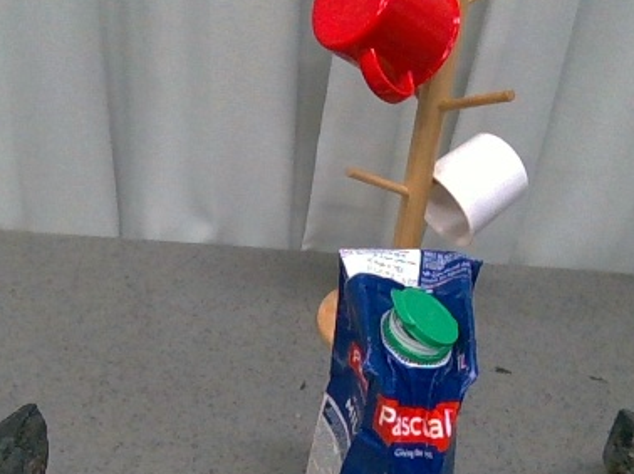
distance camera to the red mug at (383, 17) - 0.414 m
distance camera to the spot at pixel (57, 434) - 0.449 m
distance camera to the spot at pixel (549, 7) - 0.609 m
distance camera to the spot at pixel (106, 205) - 0.693 m
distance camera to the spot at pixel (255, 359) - 0.551 m
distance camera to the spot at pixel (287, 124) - 0.656 m
